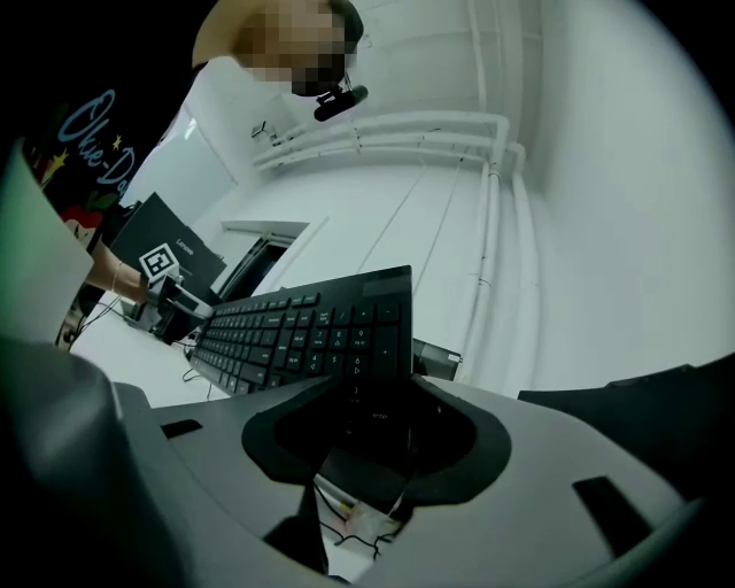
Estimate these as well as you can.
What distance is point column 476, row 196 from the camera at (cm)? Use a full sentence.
Seen from the camera, point column 476, row 196 lies at a depth of 98.4 cm.

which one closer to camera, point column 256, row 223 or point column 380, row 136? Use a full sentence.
Between point column 256, row 223 and point column 380, row 136, the one closer to the camera is point column 380, row 136.

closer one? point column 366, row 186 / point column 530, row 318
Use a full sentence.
Between point column 530, row 318 and point column 366, row 186, the nearer to the camera turns out to be point column 530, row 318.

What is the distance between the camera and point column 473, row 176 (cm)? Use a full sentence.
Along the camera's viewing axis, point column 473, row 176 is 112.3 cm out.

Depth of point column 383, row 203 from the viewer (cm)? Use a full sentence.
The distance from the camera to point column 383, row 203 is 112.5 cm.

